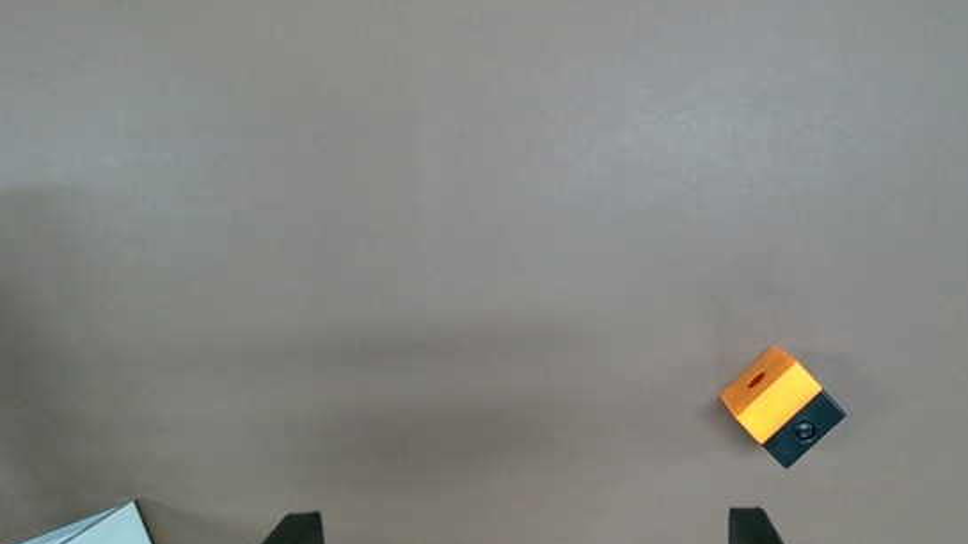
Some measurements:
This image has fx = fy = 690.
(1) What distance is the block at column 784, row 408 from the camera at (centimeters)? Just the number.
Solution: 58.4
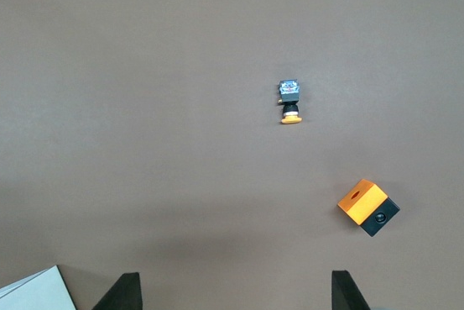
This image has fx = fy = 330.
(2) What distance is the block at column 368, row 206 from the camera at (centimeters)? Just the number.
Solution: 56.6
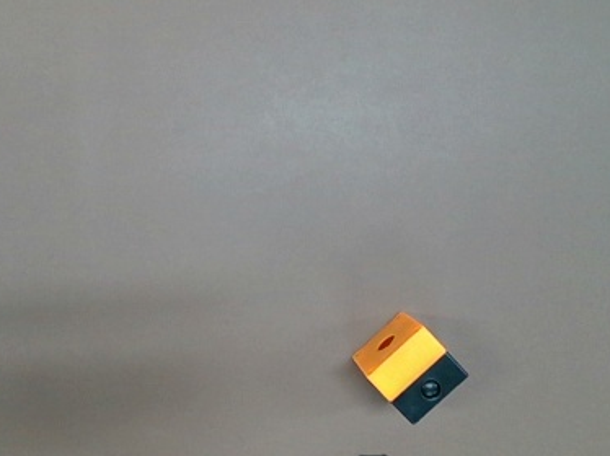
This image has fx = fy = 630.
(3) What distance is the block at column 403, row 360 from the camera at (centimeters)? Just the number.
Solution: 58.4
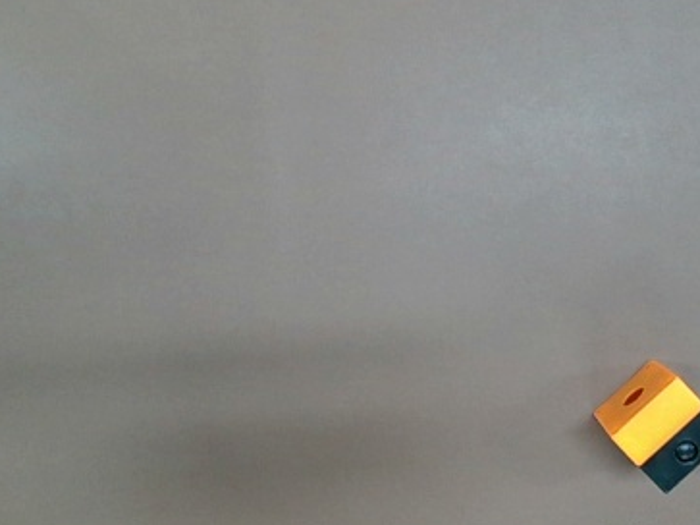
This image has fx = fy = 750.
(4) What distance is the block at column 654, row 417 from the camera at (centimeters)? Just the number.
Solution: 58.4
